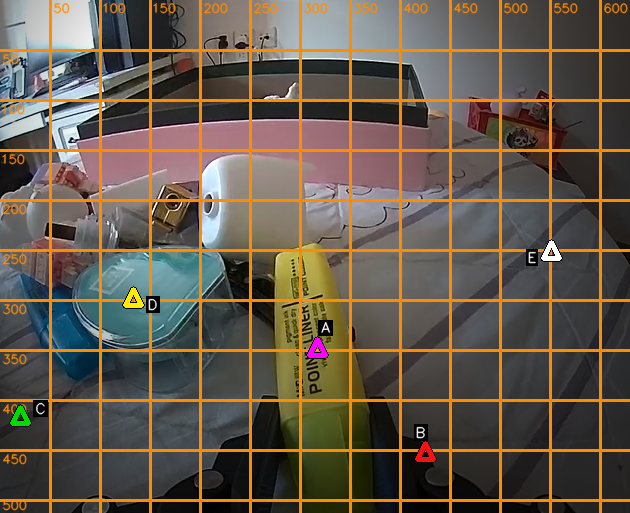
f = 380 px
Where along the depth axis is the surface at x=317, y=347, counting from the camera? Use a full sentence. The depth of the surface at x=317, y=347 is 11.3 centimeters.
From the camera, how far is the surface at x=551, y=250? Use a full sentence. The surface at x=551, y=250 is at a depth of 19.1 centimeters.
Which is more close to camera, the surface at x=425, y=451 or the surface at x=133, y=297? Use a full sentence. Of the surface at x=425, y=451 and the surface at x=133, y=297, the one in front from the camera's view is the surface at x=425, y=451.
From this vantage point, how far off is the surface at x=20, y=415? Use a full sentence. The surface at x=20, y=415 lies at roughly 11.1 centimeters from the camera.
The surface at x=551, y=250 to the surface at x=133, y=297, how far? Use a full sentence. The distance separating the surface at x=551, y=250 and the surface at x=133, y=297 is roughly 21.5 centimeters.
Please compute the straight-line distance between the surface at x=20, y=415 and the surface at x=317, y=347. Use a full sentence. A straight line from the surface at x=20, y=415 to the surface at x=317, y=347 would be 12.9 centimeters long.
